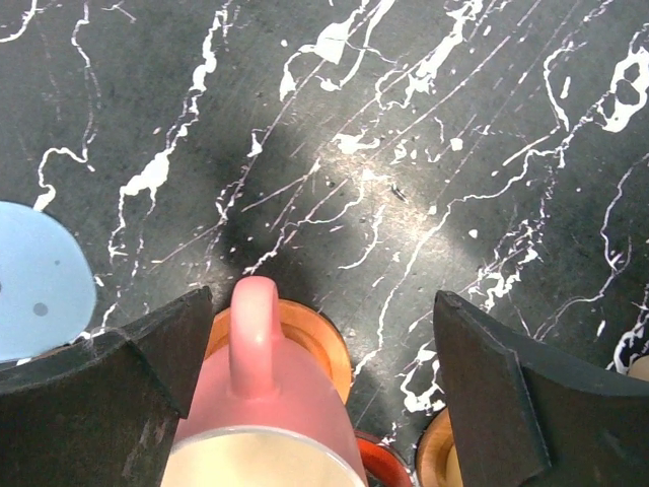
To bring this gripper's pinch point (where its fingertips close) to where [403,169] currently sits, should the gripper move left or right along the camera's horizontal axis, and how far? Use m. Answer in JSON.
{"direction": "right", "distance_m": 0.042}

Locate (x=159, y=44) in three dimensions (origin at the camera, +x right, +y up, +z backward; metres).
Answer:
(-0.076, 0.092, -0.207)

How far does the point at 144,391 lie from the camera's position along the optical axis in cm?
9.9

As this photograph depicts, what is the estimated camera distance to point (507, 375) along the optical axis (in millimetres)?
83

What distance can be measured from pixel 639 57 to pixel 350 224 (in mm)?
176

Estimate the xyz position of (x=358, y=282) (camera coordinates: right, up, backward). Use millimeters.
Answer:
(19, -21, -237)

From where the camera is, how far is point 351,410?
0.826 feet

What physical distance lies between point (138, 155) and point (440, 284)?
0.169 meters

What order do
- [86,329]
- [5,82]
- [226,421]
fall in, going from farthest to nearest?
[86,329] > [5,82] > [226,421]

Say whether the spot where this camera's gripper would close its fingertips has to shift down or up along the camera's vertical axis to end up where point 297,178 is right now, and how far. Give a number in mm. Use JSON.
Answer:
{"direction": "up", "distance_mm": 52}

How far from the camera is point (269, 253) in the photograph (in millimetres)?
230

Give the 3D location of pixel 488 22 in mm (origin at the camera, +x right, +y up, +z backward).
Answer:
(81, 110, -215)

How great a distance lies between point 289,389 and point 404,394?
0.416ft

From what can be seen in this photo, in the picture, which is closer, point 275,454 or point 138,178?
point 275,454

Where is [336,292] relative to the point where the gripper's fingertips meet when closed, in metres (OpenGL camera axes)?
(0.008, -0.007, -0.088)

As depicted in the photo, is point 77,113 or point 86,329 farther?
point 86,329

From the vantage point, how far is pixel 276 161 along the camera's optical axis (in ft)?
0.726

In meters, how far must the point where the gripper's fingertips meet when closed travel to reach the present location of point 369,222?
0.091

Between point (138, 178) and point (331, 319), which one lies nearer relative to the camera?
point (138, 178)

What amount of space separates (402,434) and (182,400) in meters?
0.175

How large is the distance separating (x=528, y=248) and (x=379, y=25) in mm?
142

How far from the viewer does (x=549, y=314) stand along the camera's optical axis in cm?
24.9

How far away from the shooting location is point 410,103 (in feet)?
0.723

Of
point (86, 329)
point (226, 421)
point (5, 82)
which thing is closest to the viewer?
point (226, 421)

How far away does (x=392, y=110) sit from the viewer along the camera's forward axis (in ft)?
0.723

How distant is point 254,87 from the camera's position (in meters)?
0.213

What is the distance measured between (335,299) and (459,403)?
0.126 meters
